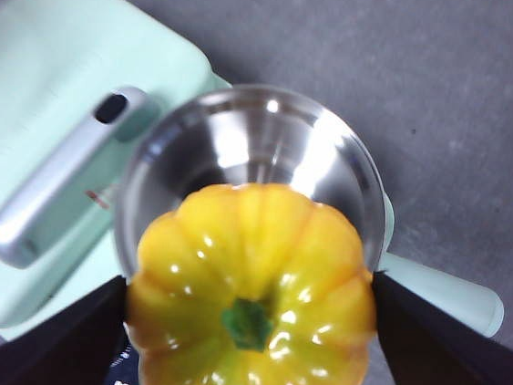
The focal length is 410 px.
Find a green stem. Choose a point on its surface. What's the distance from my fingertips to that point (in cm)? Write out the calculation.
Where the fingertips would meet: at (251, 288), depth ≈ 12.3 cm
Green stem: at (245, 320), depth ≈ 9.8 cm
Ahead = object depth - fingertip depth = 9.8 - 12.3 = -2.5 cm
Right of the fingertips ≈ -0.2 cm
Down from the fingertips ≈ 0.2 cm
Total distance = √(ahead² + right² + down²) = √((-2.5)² + (-0.2)² + 0.2²) = 2.5 cm
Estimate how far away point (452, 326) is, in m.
0.089
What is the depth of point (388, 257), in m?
0.251
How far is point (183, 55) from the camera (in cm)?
31.6
